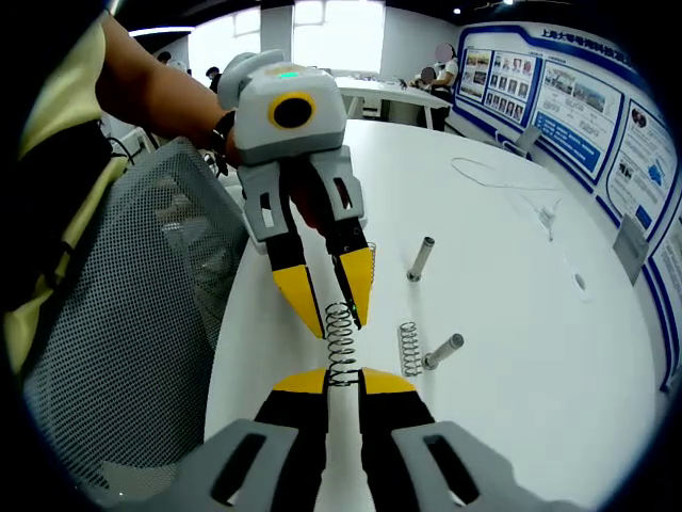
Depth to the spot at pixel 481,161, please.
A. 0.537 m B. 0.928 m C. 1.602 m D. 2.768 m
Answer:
A
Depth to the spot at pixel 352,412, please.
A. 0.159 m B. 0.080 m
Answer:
A
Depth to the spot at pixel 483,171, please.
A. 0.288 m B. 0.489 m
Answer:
B
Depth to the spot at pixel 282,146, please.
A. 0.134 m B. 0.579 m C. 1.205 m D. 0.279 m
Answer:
A
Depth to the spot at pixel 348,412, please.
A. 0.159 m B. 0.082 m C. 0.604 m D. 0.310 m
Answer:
A
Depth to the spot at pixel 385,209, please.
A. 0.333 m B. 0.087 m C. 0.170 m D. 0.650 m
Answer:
A
